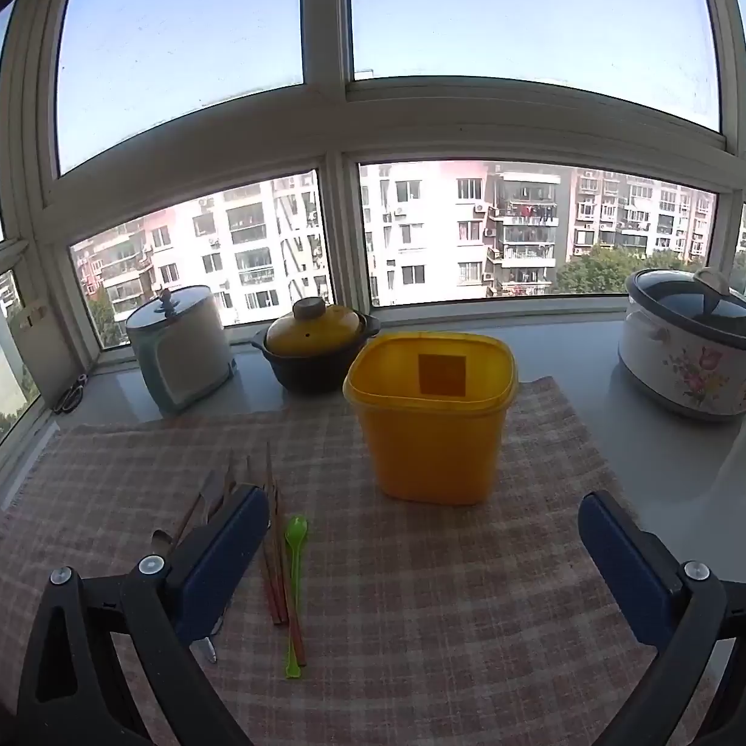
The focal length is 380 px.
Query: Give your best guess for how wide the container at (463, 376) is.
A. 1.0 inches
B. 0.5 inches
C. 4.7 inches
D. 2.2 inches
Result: C
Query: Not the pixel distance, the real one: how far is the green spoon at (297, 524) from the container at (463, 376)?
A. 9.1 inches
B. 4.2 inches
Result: A
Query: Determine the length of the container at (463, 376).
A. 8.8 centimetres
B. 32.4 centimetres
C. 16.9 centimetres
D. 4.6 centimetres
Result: C
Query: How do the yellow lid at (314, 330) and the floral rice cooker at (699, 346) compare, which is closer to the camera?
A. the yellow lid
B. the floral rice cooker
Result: B
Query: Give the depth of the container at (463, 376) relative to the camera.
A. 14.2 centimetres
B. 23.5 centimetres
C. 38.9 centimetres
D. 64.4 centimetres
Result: C
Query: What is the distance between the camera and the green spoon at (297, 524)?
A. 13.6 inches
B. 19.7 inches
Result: A
